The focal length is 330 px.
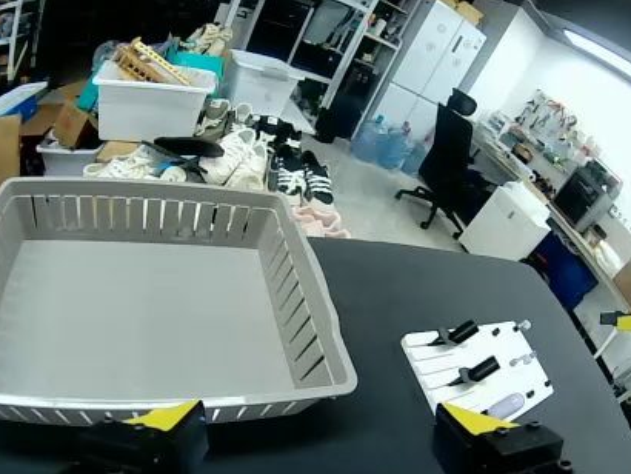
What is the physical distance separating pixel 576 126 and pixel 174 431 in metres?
3.873

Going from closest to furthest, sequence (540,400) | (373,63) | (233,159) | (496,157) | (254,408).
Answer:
(254,408) < (540,400) < (233,159) < (496,157) < (373,63)

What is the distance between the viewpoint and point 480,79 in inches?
120.68

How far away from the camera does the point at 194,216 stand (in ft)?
1.159

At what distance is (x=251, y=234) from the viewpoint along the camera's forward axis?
395 millimetres

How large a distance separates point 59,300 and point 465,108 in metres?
2.370

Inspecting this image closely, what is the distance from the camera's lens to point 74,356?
217mm

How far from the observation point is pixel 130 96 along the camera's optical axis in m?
0.836

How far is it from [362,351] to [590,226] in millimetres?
2963

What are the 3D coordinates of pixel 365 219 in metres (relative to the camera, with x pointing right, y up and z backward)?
(0.346, 0.127, -2.248)

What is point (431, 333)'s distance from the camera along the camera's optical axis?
395mm

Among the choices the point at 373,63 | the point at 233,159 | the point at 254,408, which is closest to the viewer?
the point at 254,408

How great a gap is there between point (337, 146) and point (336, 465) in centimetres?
316.9

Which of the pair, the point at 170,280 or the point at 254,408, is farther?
the point at 170,280

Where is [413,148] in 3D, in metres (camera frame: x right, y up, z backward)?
(0.993, 0.939, -3.183)

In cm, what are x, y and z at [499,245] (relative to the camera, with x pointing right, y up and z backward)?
(140.1, -2.3, -220.8)

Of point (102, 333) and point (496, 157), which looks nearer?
point (102, 333)

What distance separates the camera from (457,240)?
258.3 centimetres

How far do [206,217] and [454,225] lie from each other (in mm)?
2797

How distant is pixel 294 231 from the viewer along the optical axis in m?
0.334

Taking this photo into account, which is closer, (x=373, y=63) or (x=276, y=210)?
(x=276, y=210)

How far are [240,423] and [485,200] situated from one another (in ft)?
8.840

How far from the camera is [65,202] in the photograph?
0.905 feet
